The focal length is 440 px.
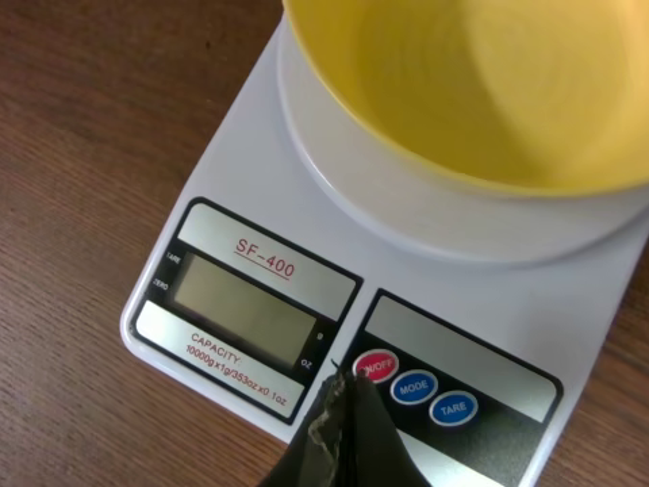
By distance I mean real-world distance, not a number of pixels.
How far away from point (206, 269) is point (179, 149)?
0.06 meters

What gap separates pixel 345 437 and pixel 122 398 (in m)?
0.14

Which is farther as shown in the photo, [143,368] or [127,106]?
[127,106]

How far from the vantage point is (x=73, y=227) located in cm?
18.9

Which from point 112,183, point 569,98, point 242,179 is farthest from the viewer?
point 112,183

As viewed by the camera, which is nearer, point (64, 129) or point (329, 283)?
point (329, 283)

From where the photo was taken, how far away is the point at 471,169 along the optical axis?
0.13 meters

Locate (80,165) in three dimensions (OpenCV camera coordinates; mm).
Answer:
(-103, -33, 193)

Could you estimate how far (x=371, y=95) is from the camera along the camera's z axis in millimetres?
136

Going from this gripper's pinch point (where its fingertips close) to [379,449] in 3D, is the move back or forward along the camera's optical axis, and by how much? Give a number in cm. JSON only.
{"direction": "back", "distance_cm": 3.2}

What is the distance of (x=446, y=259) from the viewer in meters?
0.14

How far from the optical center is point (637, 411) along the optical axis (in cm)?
15.1

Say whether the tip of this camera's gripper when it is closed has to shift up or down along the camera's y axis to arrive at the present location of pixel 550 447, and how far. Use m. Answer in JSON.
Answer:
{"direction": "down", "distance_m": 0.032}

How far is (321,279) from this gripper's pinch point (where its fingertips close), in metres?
0.06

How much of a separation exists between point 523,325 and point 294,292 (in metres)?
0.08

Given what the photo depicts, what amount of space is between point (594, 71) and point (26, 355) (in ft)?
0.76

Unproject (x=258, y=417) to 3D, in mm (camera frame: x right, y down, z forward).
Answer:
(-22, 60, 153)

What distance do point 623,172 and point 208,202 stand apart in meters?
0.13

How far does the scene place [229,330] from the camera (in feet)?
0.51

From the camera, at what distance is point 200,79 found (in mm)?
194

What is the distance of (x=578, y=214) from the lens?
0.426 ft

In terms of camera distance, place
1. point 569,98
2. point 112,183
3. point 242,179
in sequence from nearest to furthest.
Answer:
point 569,98, point 242,179, point 112,183

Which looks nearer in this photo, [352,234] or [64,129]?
[352,234]

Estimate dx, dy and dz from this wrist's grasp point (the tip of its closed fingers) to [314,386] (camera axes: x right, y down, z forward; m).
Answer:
(-0.010, 0.015, 0.055)

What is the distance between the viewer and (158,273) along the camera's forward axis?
0.531 ft

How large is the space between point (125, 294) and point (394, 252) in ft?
0.36

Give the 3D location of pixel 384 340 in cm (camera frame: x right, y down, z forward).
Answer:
(2.0, 3.2, 14.6)
